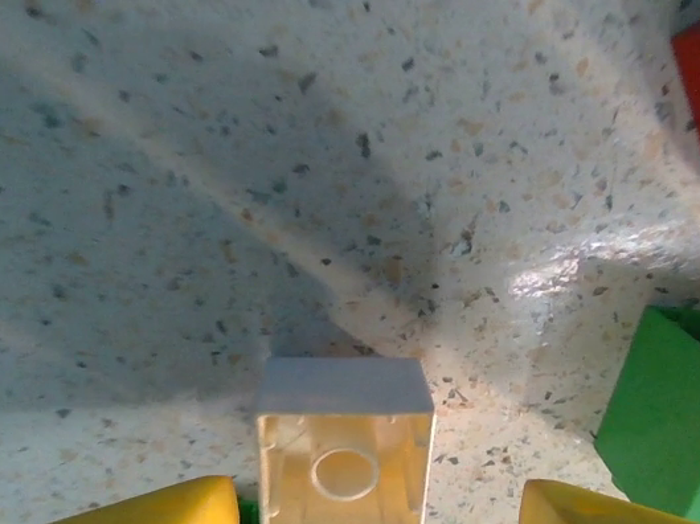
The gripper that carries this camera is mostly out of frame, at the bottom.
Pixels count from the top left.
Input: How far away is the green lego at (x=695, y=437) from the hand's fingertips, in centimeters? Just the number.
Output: 6.0
